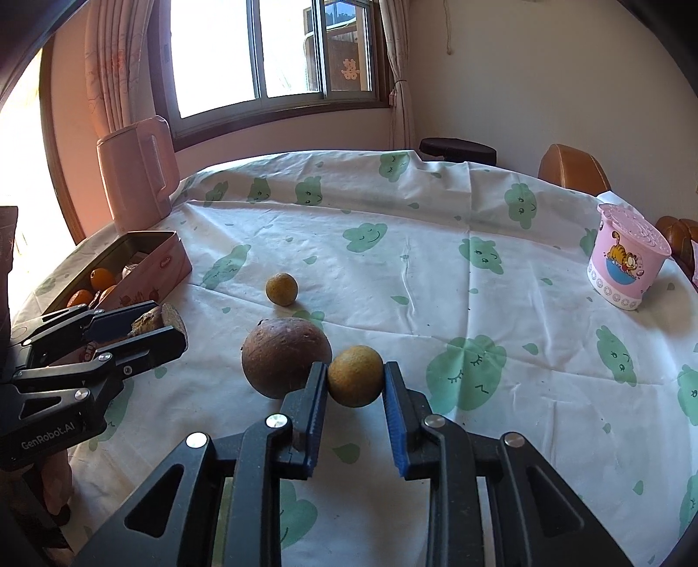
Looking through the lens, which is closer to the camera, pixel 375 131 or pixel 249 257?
pixel 249 257

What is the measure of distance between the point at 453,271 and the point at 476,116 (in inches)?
91.27

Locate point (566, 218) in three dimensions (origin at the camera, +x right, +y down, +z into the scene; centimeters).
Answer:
(27.3, -10.5, 24.8)

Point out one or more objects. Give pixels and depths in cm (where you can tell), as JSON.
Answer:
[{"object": "pink kettle", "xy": [137, 175], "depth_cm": 33.1}, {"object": "small yellow-brown round fruit", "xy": [356, 382], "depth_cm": 10.6}, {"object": "pink cartoon cup", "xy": [624, 257]}, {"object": "large purple-brown passion fruit", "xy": [286, 363], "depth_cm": 12.3}]

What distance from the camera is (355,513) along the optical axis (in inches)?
3.83

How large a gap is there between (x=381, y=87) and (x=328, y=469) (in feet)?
8.015

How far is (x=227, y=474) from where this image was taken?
63 mm

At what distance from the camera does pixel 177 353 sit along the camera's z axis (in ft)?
0.394

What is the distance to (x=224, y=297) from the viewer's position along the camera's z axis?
221mm

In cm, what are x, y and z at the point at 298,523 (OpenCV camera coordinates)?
(-2.6, 10.7, 9.4)

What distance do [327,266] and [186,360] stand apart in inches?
5.72

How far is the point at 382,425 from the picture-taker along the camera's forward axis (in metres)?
0.133

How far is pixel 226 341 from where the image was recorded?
0.183 meters

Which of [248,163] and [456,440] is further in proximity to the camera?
[248,163]

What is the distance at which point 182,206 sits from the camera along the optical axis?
413mm

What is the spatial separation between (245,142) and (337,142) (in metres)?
0.714

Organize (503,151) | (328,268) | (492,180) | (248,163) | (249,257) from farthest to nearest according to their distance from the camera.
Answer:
(503,151)
(248,163)
(492,180)
(249,257)
(328,268)

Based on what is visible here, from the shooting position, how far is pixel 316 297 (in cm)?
21.2
